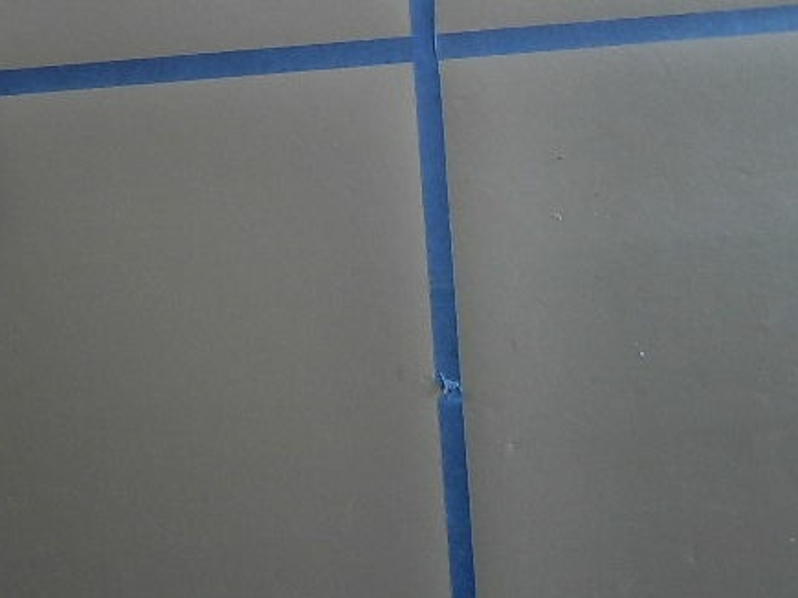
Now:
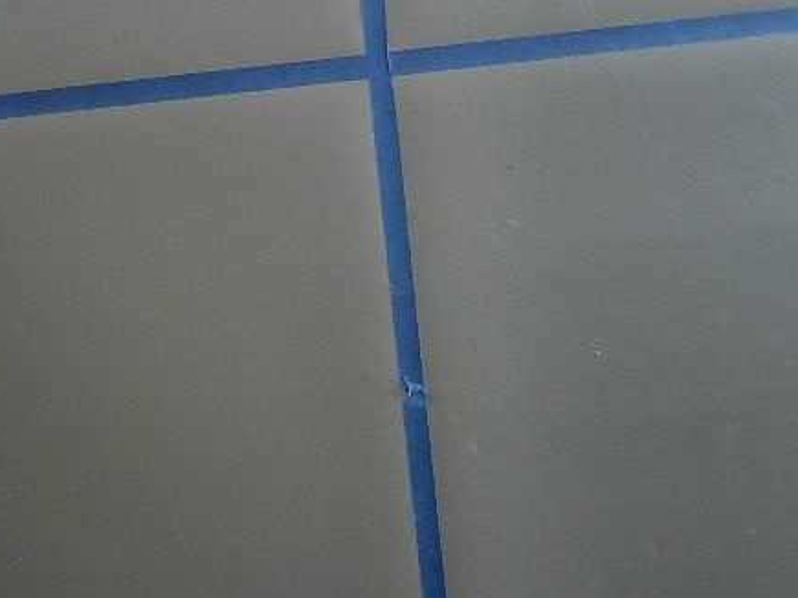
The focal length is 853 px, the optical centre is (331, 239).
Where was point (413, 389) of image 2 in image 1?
[449, 387]
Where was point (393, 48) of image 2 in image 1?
[440, 30]
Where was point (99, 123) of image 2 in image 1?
[130, 101]
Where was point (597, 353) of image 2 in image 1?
[640, 354]
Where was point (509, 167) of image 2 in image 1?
[557, 159]
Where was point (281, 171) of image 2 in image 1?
[319, 156]
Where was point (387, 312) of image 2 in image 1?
[425, 306]
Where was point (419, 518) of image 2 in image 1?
[451, 518]
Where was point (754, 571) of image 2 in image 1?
[792, 580]
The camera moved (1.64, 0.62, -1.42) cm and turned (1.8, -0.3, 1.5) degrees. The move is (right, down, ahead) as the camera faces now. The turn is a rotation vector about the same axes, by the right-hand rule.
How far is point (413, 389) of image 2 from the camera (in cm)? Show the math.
Same point in image 1: (449, 387)
Lens distortion: small
With the camera's turn undone = (449, 387) rotated by (-1.8, 0.3, -1.5) degrees = (458, 412)
Shift in x = 458 − 413 = 45 px
Pixels from centre = 458 − 331 = 127 px
Depth = (focal length × move right − pixels from centre × move ahead) / shift = (853 × 1.64 − 127 × (-1.42)) / 45 = (1398.92 − (-180.34)) / 45 = 1579.26 / 45 = 35.1 cm
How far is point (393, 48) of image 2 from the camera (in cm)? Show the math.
Same point in image 1: (440, 30)
Lens distortion: small
With the camera's turn undone = (440, 30) rotated by (-1.8, 0.3, -1.5) degrees = (439, 55)
Shift in x = 439 − 393 = 46 px
Pixels from centre = 439 − 331 = 108 px
Depth = (focal length × move right − pixels from centre × move ahead) / shift = (853 × 1.64 − 108 × (-1.42)) / 46 = (1398.92 − (-153.36)) / 46 = 1552.28 / 46 = 33.7 cm
